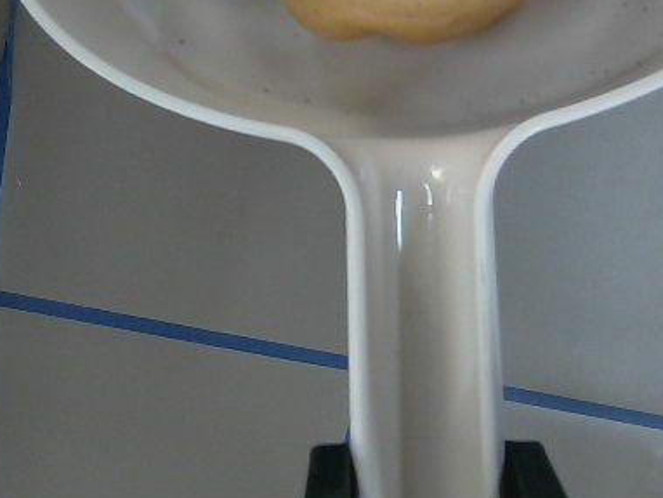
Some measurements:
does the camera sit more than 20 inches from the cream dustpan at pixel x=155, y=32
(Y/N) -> N
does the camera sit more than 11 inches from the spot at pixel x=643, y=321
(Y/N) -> Y
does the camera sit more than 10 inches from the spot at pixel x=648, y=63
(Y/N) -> N
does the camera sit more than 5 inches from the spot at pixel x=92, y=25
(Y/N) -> Y
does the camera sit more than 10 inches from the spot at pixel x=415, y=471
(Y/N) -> N
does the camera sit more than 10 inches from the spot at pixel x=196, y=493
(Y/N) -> Y
